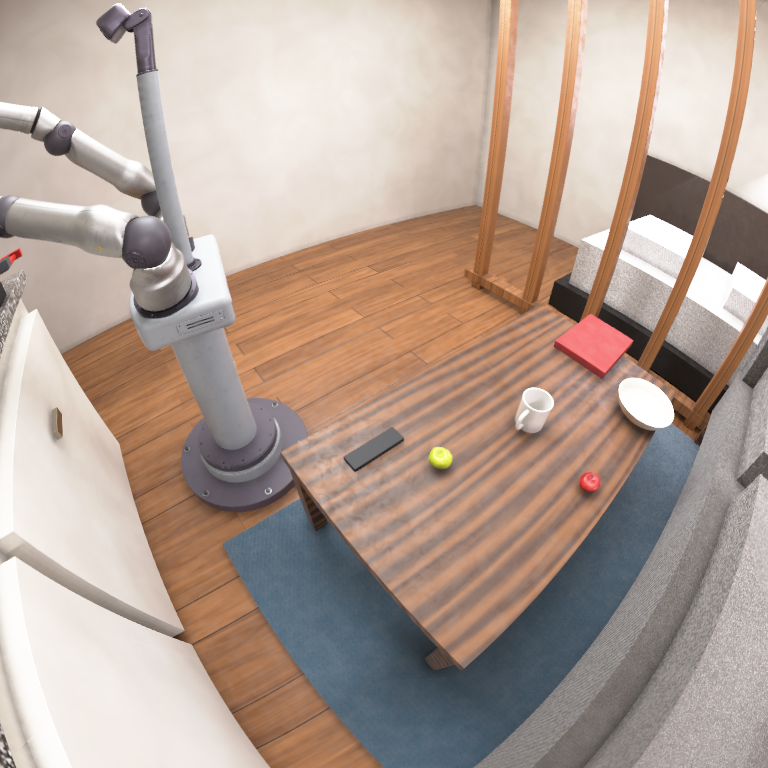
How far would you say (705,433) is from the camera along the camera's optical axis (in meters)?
1.245

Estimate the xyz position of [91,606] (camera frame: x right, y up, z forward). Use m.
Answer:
(-0.566, -0.430, 0.480)

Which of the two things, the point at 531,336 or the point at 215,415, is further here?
the point at 531,336

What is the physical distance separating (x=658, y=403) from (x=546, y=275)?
1.814m

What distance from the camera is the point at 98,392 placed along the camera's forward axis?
1670 mm

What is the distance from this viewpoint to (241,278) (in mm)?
2505

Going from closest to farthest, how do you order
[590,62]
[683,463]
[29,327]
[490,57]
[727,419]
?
1. [29,327]
2. [727,419]
3. [683,463]
4. [590,62]
5. [490,57]

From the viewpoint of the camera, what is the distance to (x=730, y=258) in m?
1.837

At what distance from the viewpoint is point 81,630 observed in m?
0.397

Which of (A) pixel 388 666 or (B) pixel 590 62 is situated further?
(B) pixel 590 62

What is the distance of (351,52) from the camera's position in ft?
6.525

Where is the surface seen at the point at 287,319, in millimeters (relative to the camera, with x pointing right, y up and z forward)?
(-560, 374, 2114)

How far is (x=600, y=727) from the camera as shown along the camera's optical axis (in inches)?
16.40

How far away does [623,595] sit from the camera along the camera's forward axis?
966 millimetres

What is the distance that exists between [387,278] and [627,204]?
1575 millimetres

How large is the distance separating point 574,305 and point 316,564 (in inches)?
77.15

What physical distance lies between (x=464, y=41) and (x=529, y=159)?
1.331 m

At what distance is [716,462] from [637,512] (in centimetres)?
42.5

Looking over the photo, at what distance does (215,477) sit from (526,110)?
12.507 ft

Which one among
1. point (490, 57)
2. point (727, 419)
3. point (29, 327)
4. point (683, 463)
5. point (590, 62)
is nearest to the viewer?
point (29, 327)

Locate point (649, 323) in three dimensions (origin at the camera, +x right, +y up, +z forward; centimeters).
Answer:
(148.9, 33.9, 172.8)

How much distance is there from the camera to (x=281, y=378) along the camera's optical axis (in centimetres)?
175.7

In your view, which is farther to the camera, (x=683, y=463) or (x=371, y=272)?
(x=371, y=272)
